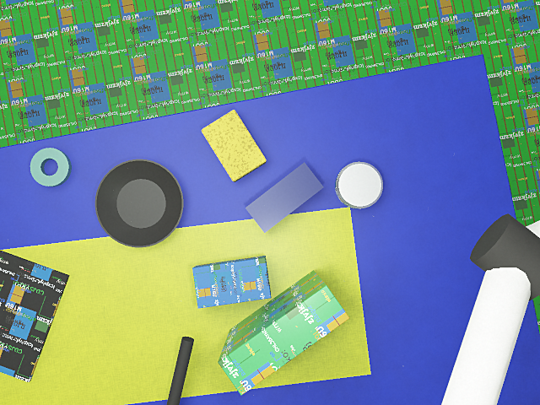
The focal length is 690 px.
Looking through the camera, the plate at 139,203 is about 1.3 m away.
The camera sees the can at 359,185 at a depth of 1.2 m.
The distance of the can at 359,185 from the plate at 139,203 is about 0.4 m.
From the viewpoint of this photo, the sponge at 234,146 is 1.3 m away.
The camera is separated from the box at 231,282 by 1.2 m.
The z-distance from the camera to the point at 46,209 is 1.3 m.
